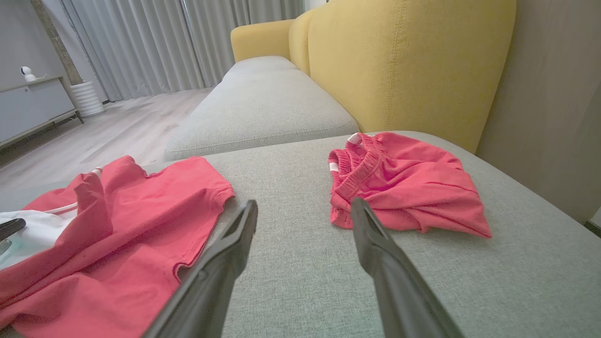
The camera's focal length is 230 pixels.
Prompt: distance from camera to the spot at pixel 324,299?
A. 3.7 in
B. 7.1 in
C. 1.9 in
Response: B

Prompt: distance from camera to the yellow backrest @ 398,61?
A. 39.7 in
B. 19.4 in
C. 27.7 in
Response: B

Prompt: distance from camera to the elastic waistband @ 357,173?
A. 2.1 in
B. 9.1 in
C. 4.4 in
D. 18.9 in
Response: B

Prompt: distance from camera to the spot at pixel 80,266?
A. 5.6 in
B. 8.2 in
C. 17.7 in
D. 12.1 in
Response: B

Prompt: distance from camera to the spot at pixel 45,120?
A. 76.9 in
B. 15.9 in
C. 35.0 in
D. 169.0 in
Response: A

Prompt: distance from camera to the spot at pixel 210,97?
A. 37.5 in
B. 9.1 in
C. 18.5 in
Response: A

